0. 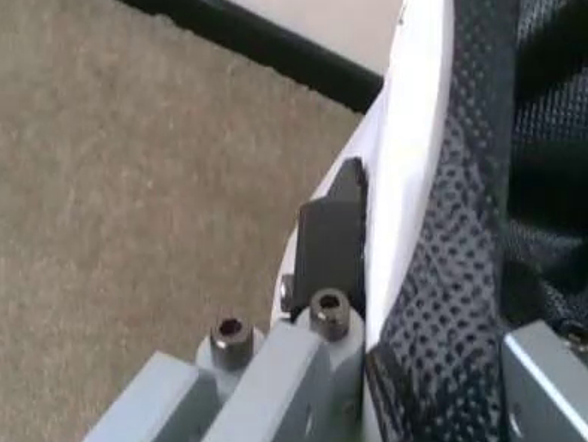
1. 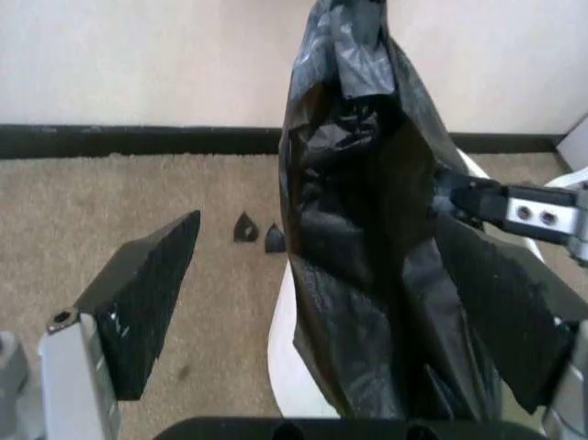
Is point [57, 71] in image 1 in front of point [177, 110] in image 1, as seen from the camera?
Yes.
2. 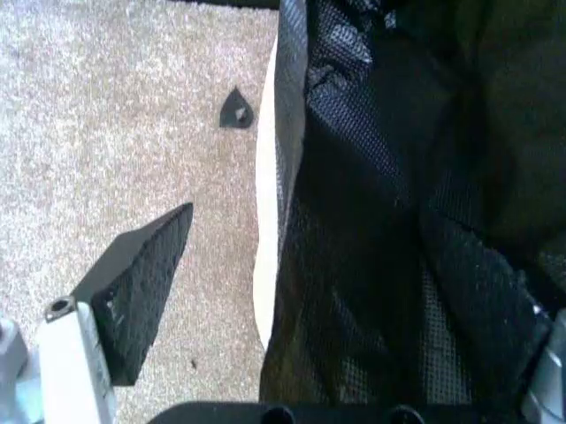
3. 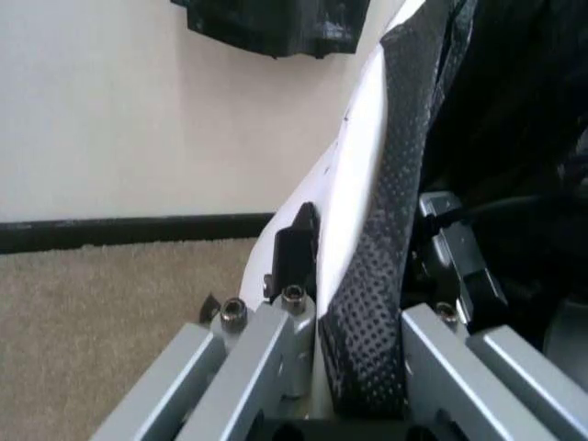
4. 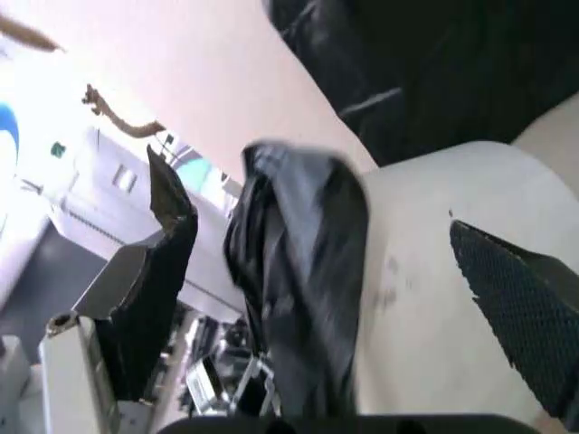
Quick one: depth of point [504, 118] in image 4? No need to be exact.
34cm.
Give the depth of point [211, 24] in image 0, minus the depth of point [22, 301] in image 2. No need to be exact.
24cm.
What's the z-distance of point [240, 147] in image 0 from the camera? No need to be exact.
52cm.
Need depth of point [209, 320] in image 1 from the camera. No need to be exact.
46cm.
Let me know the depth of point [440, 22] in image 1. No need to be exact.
51cm.
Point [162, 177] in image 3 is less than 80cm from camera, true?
Yes.
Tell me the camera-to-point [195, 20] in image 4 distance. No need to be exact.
47cm.
